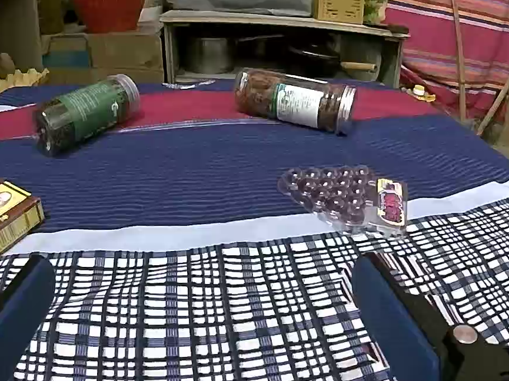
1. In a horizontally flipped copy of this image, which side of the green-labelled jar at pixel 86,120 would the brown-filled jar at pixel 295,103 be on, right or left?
left
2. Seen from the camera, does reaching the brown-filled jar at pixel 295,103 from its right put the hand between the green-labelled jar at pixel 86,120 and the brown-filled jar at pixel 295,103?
no
